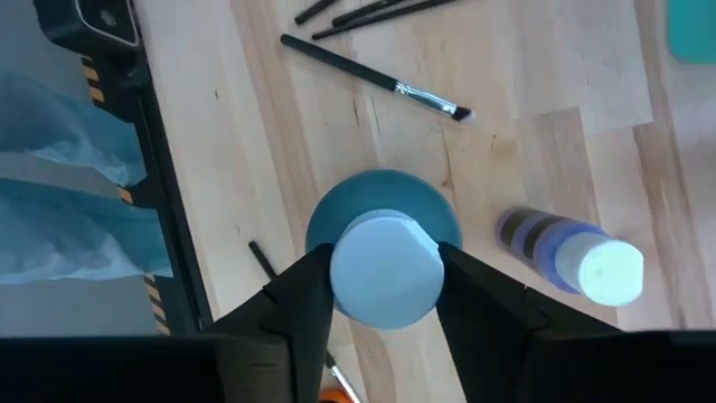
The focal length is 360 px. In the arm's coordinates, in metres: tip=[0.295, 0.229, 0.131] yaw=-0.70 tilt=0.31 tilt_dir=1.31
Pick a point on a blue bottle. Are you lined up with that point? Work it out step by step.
Blue bottle: pixel (384, 263)
Where the gripper would land: (391, 259)
Error right in the picture ≈ -0.001 m
Error up in the picture ≈ 0.004 m
Picture right, in the arm's axes = (cos(yaw), sin(yaw)) = (cos(-0.70), sin(-0.70)) = (0.765, -0.644)
Picture up, in the arm's axes = (-sin(yaw), cos(yaw)) = (0.644, 0.765)
Move = error right * picture right + error up * picture up = -0.001 * (0.765, -0.644) + 0.004 * (0.644, 0.765) = (0.002, 0.004) m
Target = tip + move = (0.295, 0.229) + (0.002, 0.004) = (0.297, 0.233) m
Distance to move = sqrt(0.002^2 + 0.004^2) = 0.004 m
Lined up (within 0.02 m)? 0.004 < 0.02, so yes
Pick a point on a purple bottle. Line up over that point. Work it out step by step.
Purple bottle: pixel (571, 256)
Where the gripper would land: (391, 259)
Error right in the picture ≈ 0.074 m
Error up in the picture ≈ -0.009 m
Picture right, in the arm's axes = (cos(yaw), sin(yaw)) = (cos(-0.70), sin(-0.70)) = (0.765, -0.644)
Picture up, in the arm's axes = (-sin(yaw), cos(yaw)) = (0.644, 0.765)
Move = error right * picture right + error up * picture up = 0.074 * (0.765, -0.644) + (-0.009) * (0.644, 0.765) = (0.051, -0.055) m
Target = tip + move = (0.295, 0.229) + (0.051, -0.055) = (0.346, 0.174) m
Distance to move = sqrt(0.051^2 + (-0.055)^2) = 0.075 m
Already lined up (within 0.02 m)? 0.075 >= 0.02, so no
